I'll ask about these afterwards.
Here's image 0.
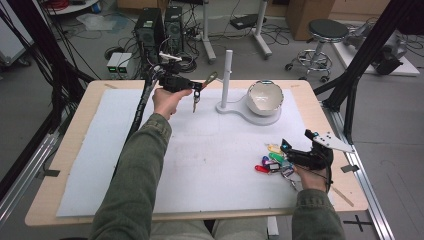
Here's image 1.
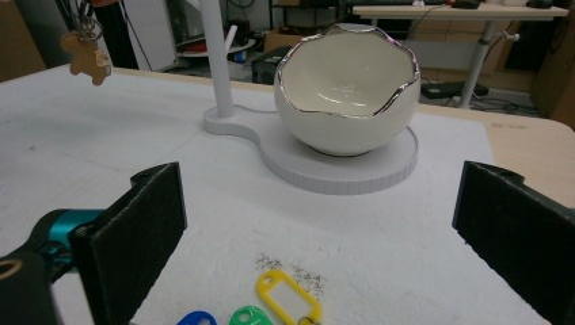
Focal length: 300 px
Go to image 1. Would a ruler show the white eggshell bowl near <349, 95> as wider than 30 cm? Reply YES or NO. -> NO
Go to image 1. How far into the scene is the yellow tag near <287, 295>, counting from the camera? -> Depth: 18.1 cm.
